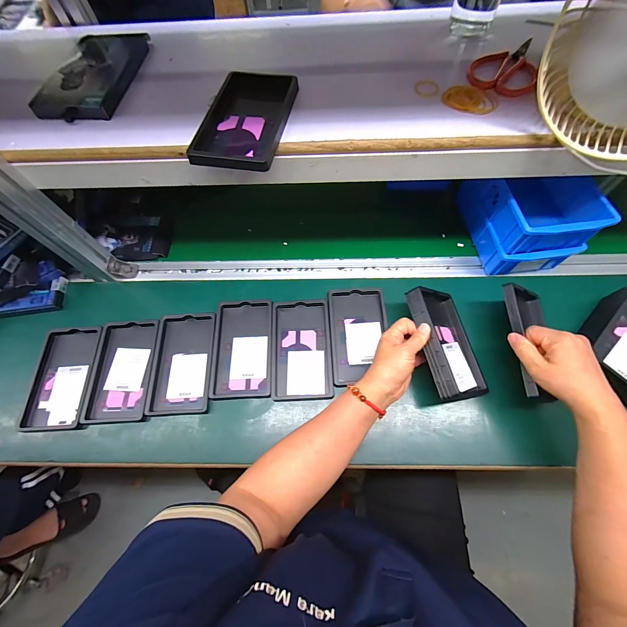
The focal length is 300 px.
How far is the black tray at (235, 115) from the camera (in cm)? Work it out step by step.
Edge pixels: (260, 73), (225, 168)
True size ≈ 12.2 cm
Apparent size = sqrt((260 - 225)^2 + (168 - 73)^2) = 101 px
Distance from the camera = focal length * true size / apparent size = 300 * 12.2 / 101 = 36.2 cm
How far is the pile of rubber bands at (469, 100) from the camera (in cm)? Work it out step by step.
Edge pixels: (444, 92), (495, 107)
True size ≈ 6.6 cm
Apparent size = sqrt((495 - 444)^2 + (107 - 92)^2) = 53 px
Distance from the camera = focal length * true size / apparent size = 300 * 6.6 / 53 = 37.4 cm
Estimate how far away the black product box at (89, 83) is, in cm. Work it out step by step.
Edge pixels: (30, 107), (147, 35)
True size ≈ 18.8 cm
Apparent size = sqrt((147 - 30)^2 + (107 - 35)^2) = 137 px
Distance from the camera = focal length * true size / apparent size = 300 * 18.8 / 137 = 41.2 cm
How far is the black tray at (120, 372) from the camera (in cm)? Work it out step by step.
Edge pixels: (129, 322), (112, 423)
True size ≈ 16.2 cm
Apparent size = sqrt((129 - 112)^2 + (423 - 322)^2) = 102 px
Distance from the camera = focal length * true size / apparent size = 300 * 16.2 / 102 = 47.6 cm
